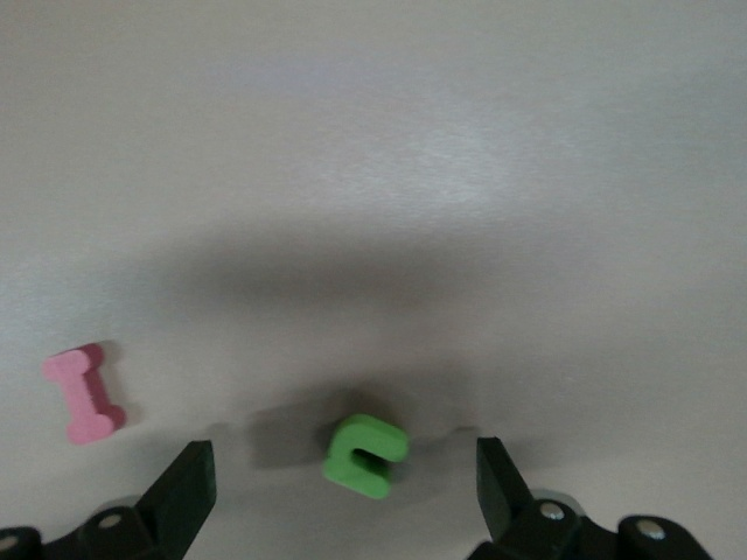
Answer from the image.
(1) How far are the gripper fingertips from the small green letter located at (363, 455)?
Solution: The separation between the fingertips and the small green letter located at (363, 455) measures 13 millimeters.
